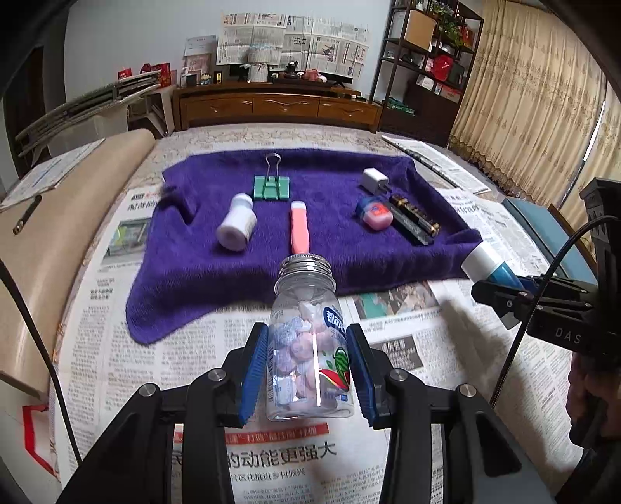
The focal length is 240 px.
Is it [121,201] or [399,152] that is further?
[399,152]

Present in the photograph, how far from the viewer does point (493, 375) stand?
6.21 inches

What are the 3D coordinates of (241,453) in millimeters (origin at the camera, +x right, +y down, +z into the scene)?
(-40, 113, 111)

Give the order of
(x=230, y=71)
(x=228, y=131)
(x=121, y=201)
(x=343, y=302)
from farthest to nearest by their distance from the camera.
(x=230, y=71) > (x=228, y=131) > (x=121, y=201) > (x=343, y=302)

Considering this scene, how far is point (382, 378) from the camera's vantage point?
77 millimetres

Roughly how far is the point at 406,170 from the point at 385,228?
14.4cm

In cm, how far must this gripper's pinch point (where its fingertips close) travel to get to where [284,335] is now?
4.0

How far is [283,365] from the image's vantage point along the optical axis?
0.085 m

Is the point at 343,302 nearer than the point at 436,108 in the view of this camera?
Yes

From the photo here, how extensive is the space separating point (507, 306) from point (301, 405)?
0.545ft

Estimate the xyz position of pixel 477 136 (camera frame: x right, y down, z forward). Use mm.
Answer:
(1867, -1457, 1798)

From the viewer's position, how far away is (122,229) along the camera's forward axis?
21.6 centimetres

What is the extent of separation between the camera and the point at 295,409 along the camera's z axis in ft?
0.239

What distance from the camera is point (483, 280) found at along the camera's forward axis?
15.6 cm

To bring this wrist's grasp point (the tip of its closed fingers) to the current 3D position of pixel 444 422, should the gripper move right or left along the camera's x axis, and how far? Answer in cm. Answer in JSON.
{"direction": "right", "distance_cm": 4.9}

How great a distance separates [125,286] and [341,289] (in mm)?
194

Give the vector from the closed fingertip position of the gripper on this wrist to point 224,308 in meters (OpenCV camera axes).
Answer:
(-0.064, -0.005, 0.045)

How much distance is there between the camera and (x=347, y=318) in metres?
0.184

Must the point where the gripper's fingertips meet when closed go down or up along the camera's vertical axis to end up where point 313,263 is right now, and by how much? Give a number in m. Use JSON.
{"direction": "up", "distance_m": 0.038}

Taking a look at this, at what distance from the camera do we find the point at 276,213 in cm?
25.2

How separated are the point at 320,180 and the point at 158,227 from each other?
0.218 meters

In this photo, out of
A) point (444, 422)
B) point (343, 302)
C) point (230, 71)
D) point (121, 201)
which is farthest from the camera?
point (230, 71)

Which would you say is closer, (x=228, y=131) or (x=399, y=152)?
(x=228, y=131)

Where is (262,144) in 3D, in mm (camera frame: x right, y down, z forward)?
(-82, -235, 397)

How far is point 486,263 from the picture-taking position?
155mm

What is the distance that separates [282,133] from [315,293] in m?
0.454

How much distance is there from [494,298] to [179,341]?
0.242 meters
